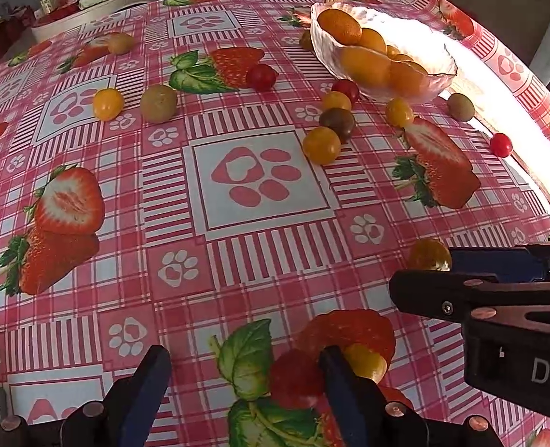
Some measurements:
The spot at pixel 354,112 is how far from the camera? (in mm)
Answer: ~200 mm
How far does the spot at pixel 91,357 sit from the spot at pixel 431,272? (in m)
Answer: ~0.150 m
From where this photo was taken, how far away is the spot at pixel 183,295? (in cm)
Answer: ~12.6 cm
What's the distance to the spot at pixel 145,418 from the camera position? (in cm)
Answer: ~7.2 cm
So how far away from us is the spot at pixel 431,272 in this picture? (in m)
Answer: ~0.103 m
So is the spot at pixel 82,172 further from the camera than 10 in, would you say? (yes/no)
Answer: no
